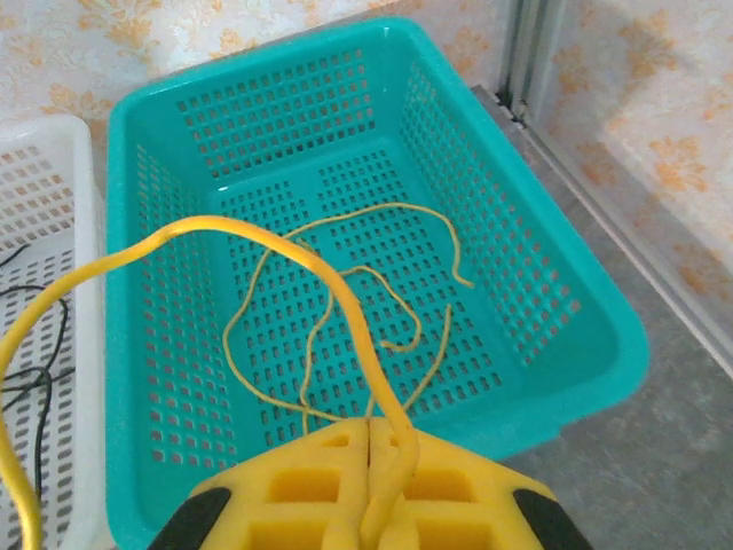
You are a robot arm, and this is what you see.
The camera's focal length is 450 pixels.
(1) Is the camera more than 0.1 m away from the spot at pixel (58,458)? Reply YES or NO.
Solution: YES
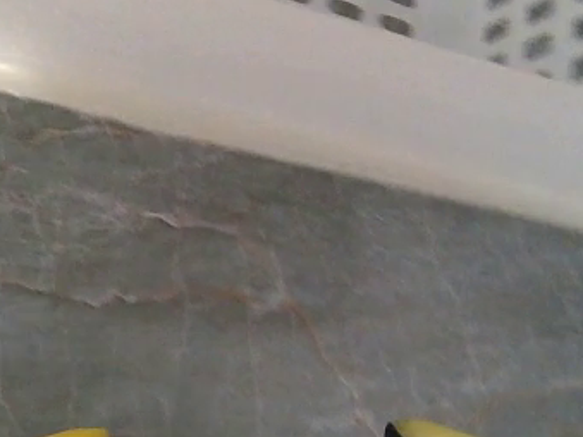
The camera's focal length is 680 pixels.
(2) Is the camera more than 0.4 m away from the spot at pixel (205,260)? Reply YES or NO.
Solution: NO
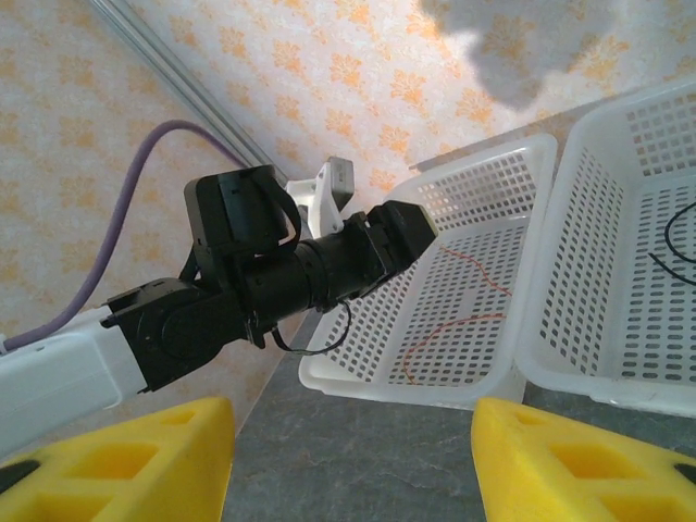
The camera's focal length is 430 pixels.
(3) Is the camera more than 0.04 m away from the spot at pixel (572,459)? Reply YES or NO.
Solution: YES
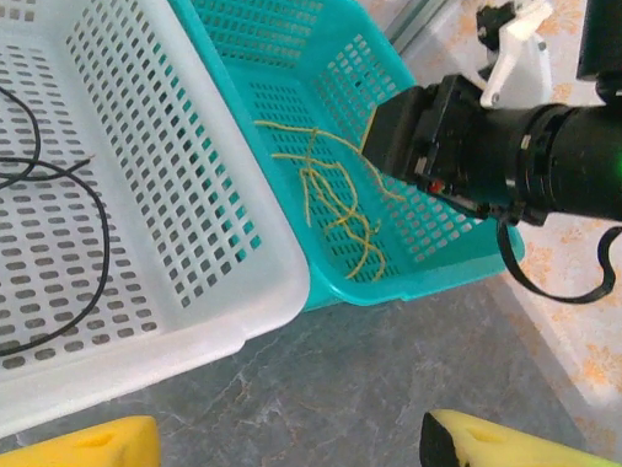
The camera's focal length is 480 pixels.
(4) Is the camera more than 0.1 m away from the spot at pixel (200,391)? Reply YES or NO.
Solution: YES
